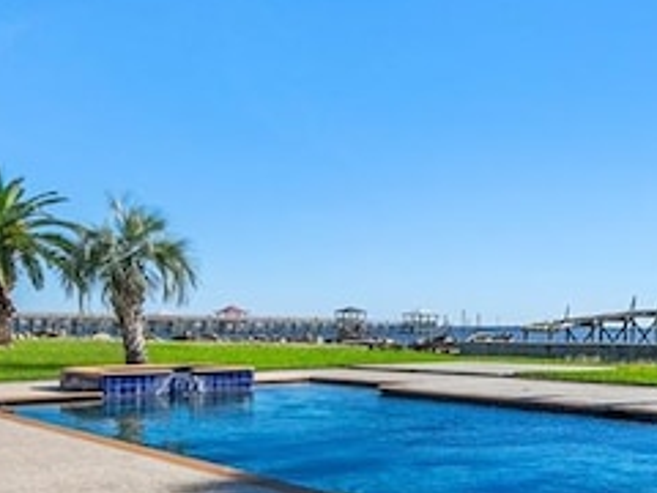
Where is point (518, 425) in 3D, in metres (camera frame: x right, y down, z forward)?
(2.72, 2.60, 9.74)

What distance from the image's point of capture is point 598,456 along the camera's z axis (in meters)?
7.42

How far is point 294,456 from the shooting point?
329 inches

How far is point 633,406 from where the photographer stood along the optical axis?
9.82 metres

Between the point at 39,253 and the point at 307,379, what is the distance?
17.0 meters

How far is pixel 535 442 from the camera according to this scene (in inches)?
333

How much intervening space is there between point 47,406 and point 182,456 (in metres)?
6.53

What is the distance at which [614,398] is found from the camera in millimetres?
11120

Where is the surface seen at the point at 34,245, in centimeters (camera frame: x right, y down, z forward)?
(-1040, 36, 3113)

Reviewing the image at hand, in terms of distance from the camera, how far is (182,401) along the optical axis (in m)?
14.8

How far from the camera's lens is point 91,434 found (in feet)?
32.7

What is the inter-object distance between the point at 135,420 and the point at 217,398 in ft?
10.1

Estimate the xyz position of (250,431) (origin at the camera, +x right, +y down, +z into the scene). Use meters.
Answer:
(-1.00, 2.67, 10.44)

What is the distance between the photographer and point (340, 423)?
10.8m

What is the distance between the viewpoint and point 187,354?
25.7 metres
